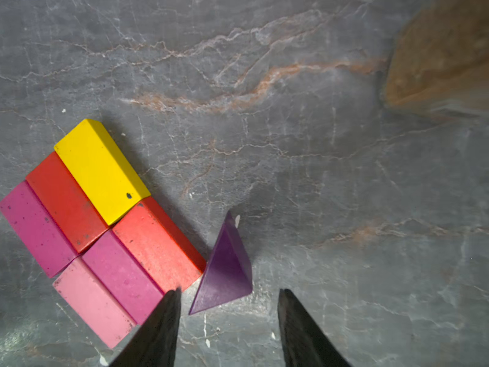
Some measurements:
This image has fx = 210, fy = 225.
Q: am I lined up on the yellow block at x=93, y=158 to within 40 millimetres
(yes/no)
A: No
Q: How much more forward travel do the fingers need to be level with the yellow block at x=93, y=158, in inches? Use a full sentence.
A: The along-axis distance from the fingertips to the yellow block at x=93, y=158 works out to 2.5 inches.
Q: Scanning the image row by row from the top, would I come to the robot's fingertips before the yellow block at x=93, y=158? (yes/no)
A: No.
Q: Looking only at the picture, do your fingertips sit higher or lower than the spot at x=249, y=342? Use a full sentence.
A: In the picture, the fingertips appear higher than the spot at x=249, y=342.
